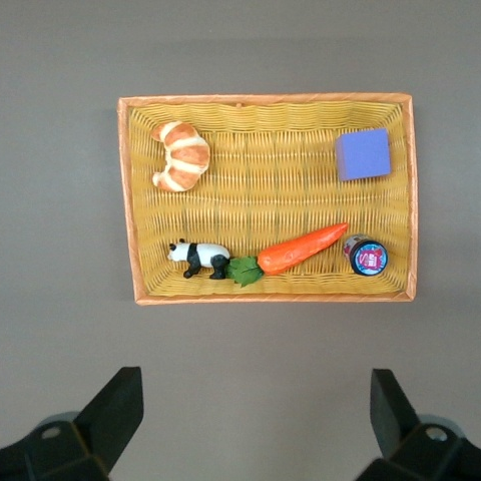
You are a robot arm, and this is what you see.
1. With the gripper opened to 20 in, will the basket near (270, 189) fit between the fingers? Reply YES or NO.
YES
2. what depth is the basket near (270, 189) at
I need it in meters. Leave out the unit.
0.587
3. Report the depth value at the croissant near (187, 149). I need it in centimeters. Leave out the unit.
53.3
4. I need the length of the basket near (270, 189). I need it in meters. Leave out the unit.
0.397
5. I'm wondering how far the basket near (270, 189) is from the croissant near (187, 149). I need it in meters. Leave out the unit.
0.133
